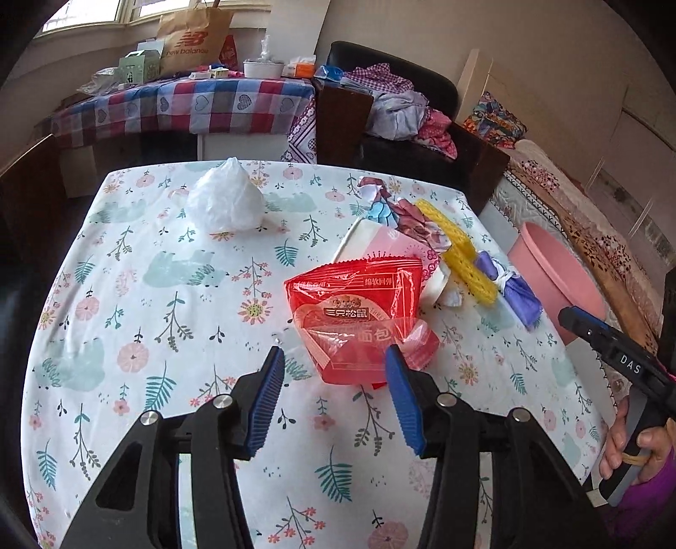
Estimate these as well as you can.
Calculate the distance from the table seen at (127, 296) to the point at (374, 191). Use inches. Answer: 8.2 in
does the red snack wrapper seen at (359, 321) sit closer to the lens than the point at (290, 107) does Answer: Yep
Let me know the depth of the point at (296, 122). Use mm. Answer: 770 mm
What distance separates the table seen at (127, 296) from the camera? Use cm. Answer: 14.2 cm
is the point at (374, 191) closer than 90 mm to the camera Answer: Nope
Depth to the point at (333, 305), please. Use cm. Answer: 14.1 cm
